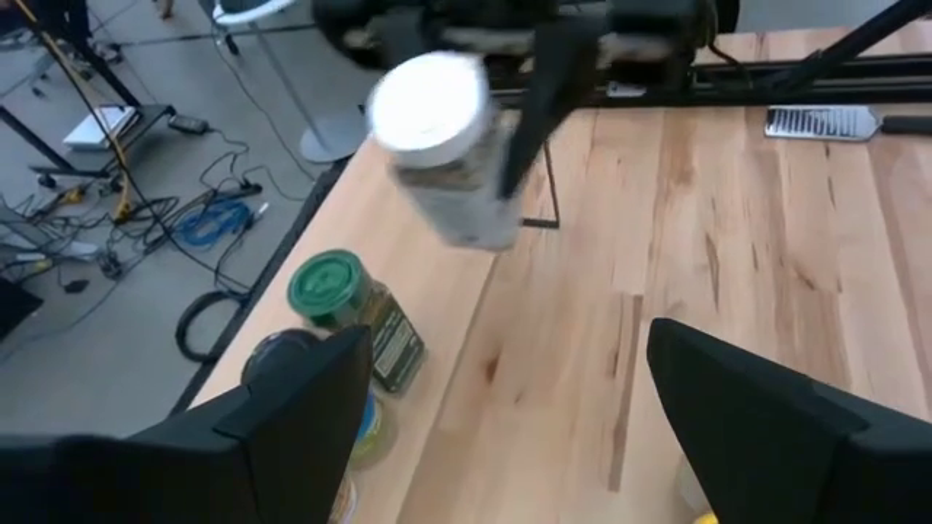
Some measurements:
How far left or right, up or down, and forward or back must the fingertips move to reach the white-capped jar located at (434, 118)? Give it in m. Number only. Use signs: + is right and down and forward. [-0.024, -0.047, 0.087]
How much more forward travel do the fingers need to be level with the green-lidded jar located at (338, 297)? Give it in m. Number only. 0.138
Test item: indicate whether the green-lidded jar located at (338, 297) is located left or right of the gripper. left
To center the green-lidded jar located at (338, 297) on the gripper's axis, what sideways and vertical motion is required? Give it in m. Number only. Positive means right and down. [-0.082, 0.048]
